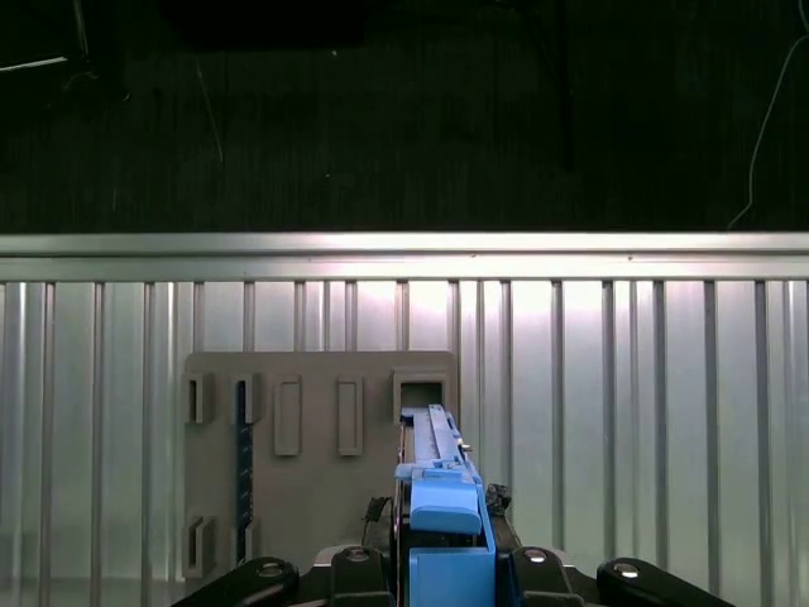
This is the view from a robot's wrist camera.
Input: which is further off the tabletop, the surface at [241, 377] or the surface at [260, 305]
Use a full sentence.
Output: The one that's higher is the surface at [241, 377].
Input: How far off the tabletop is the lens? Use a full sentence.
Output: The lens's height over the tabletop is 38.5cm.
